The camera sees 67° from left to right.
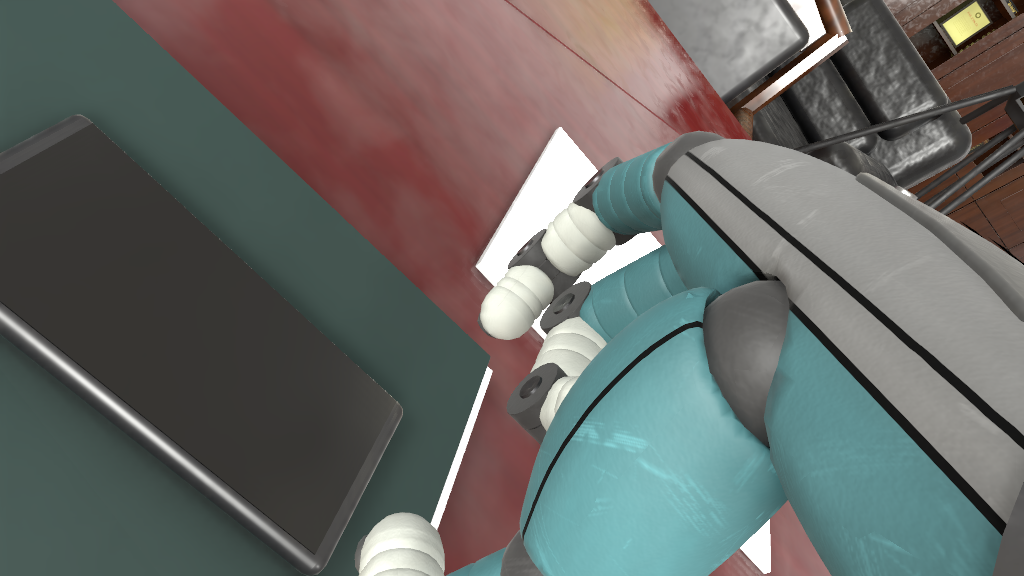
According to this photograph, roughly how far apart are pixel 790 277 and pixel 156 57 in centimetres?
26.5

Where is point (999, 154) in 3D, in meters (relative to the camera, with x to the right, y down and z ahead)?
(1.152, -0.316, 1.824)

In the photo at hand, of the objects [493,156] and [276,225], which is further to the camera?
[493,156]

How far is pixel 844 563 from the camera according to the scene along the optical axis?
63 mm

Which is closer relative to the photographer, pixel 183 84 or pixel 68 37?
pixel 68 37

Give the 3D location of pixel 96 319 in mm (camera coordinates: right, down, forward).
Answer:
(-109, 8, 202)

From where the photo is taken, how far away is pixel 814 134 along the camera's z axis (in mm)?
3133

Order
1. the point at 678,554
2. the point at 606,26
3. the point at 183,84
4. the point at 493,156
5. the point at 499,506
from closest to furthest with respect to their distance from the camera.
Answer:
1. the point at 678,554
2. the point at 183,84
3. the point at 499,506
4. the point at 493,156
5. the point at 606,26

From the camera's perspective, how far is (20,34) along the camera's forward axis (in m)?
0.239

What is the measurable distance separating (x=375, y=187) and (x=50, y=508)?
221 mm

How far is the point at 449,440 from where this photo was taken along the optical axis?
28.9 centimetres

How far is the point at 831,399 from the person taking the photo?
0.214ft

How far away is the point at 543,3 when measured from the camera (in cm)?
68.2

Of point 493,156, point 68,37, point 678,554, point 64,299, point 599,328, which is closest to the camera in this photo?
point 678,554

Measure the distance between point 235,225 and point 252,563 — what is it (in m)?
0.113

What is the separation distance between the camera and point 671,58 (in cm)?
91.9

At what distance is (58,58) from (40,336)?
10.5 cm

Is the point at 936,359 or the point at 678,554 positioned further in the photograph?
the point at 678,554

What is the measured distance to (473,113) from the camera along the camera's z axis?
0.484 m

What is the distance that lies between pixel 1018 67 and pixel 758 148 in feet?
16.647

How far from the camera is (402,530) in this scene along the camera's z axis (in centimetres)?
11.9

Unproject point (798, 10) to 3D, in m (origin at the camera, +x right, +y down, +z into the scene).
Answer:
(0.551, -0.534, 1.484)

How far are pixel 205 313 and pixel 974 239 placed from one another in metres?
0.204
